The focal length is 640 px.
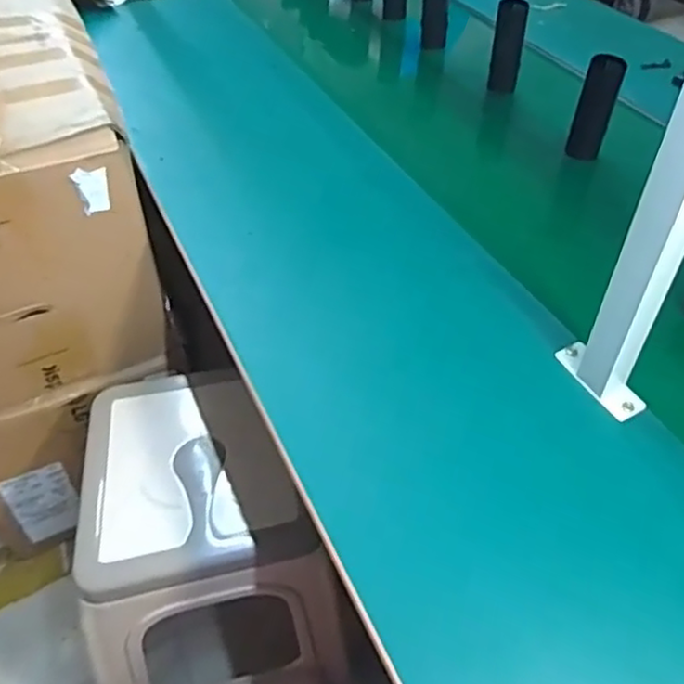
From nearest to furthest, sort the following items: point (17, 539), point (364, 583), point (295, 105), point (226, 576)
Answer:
point (364, 583) → point (226, 576) → point (295, 105) → point (17, 539)

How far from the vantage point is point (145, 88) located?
1129 millimetres

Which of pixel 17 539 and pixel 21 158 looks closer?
pixel 21 158

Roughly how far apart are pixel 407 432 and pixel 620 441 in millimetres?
223

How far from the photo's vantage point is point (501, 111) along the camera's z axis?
121.0 centimetres

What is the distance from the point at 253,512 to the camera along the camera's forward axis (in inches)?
34.72

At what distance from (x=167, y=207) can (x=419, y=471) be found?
18.99 inches

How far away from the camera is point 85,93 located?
862 millimetres

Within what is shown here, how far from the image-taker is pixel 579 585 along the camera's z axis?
592 millimetres

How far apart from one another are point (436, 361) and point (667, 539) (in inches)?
11.80

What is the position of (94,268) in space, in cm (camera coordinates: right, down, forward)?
(-34.6, -11.5, 94.2)

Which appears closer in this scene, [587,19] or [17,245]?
[17,245]

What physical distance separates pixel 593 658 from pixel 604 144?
0.759 meters

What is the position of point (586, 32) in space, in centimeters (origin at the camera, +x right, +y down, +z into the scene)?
(57.7, -73.0, 135.4)

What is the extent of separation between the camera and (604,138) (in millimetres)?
988

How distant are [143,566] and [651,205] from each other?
0.715 meters

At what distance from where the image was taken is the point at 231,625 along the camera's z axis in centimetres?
126.1

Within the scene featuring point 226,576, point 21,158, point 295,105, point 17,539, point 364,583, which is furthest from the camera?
point 17,539

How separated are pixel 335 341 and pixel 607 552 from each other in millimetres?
369

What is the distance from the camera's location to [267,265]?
2.765ft

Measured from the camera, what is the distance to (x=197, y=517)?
2.940 feet

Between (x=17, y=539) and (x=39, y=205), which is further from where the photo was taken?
(x=17, y=539)

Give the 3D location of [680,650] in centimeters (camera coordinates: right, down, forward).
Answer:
(26.1, 22.7, 51.4)
